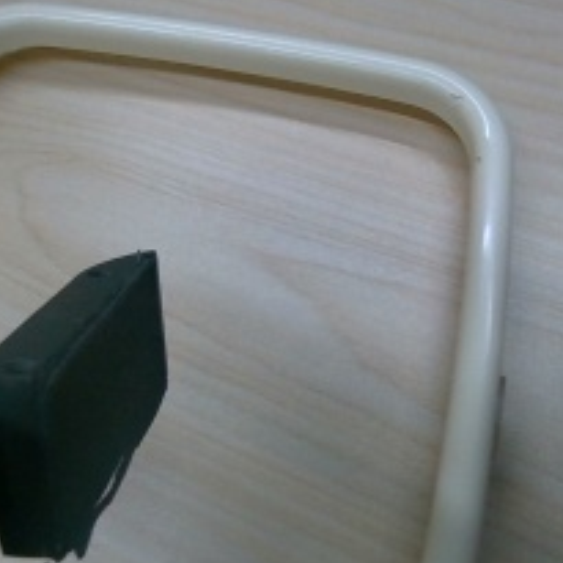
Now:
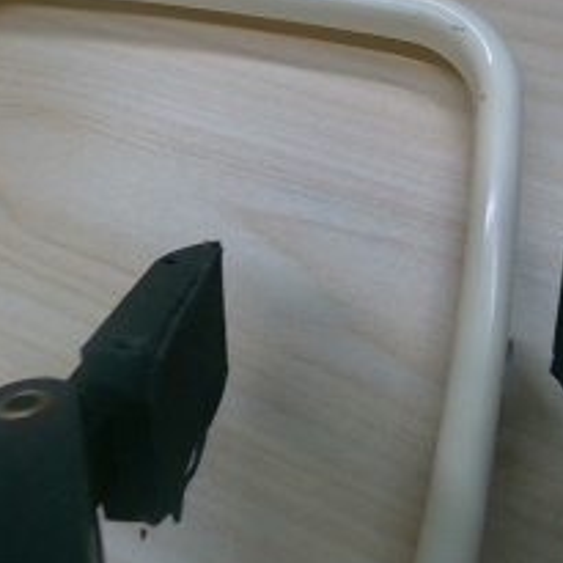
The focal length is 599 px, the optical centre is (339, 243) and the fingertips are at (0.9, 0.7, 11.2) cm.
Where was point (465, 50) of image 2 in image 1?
[463, 115]
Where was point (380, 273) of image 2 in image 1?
[386, 314]
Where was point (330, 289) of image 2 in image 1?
[342, 328]
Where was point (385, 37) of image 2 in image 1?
[390, 100]
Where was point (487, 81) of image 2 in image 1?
[482, 143]
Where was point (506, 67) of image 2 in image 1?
[498, 128]
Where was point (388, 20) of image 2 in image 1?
[392, 86]
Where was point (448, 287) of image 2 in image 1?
[447, 326]
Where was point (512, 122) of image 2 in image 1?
[503, 173]
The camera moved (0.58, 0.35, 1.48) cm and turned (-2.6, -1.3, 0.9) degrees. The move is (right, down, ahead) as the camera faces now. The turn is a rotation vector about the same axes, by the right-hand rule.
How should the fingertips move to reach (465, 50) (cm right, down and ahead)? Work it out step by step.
In image 1: (463, 115)
Lens distortion: small
With the camera's turn undone = (463, 115) rotated by (2.6, 1.3, -0.9) degrees = (476, 83)
Disparity in y = 83 - 50 = 33 px
Pixels from centre = 83 - 243 = -160 px
Depth = (focal length · move down - pixels from centre · move ahead) / disparity = (599 · 0.35 - (-160) · 1.48) / 33 = (209.65 - (-236.8)) / 33 = 446.45 / 33 = 13.5 cm
Right of the camera = (x - centre x) · depth / focal length = (465 - 339) · 13.5 / 599 = 2.8 cm
Down from the camera = (y - centre y) · depth / focal length = (50 - 243) · 13.5 / 599 = -4.3 cm
Offset = (right, down, depth) - fingertips = (2.8, -4.3, 13.5) - (0.9, 0.7, 11.2) = (1.9, -5.0, 2.3) cm
If I closed now, would that point be between the fingertips? no
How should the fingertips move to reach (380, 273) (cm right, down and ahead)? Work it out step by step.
In image 1: (386, 314)
Lens distortion: small
With the camera's turn undone = (386, 314) rotated by (2.6, 1.3, -0.9) degrees = (400, 286)
Disparity in x = 400 - 380 = 20 px
Pixels from centre = 400 - 339 = 61 px
Depth = (focal length · move right - pixels from centre · move ahead) / disparity = (599 · 0.58 - 61 · 1.48) / 20 = (347.42 - 90.28) / 20 = 257.14 / 20 = 12.9 cm
Right of the camera = (x - centre x) · depth / focal length = (380 - 339) · 12.9 / 599 = 0.9 cm
Down from the camera = (y - centre y) · depth / focal length = (273 - 243) · 12.9 / 599 = 0.6 cm
Offset = (right, down, depth) - fingertips = (0.9, 0.6, 12.9) - (0.9, 0.7, 11.2) = (0.0, -0.1, 1.7) cm
If I closed now, would that point be between the fingertips? maybe
